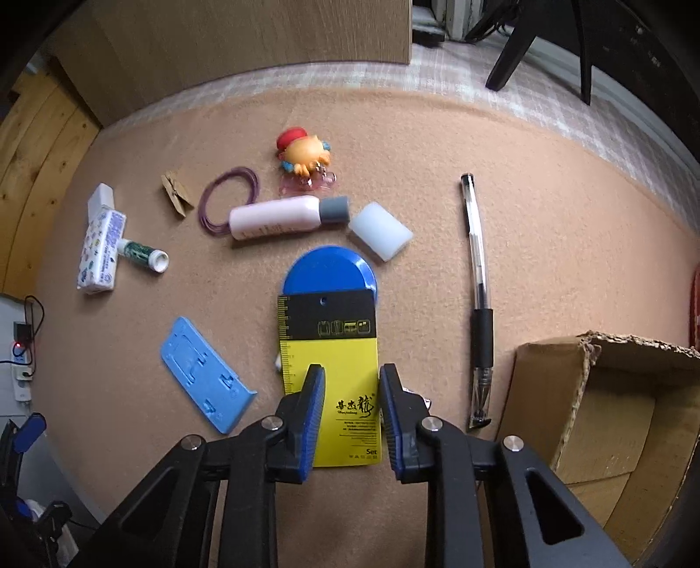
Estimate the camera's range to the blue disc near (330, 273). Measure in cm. 14.1 cm, roughly.
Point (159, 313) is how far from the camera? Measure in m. 0.177 m.
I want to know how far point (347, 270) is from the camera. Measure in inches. It's 5.5 in away.
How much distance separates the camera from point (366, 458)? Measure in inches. Roughly 5.1 in from the viewpoint.
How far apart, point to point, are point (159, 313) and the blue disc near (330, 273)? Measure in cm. It comes to 15.0 cm.
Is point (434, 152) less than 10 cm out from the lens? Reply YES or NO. NO
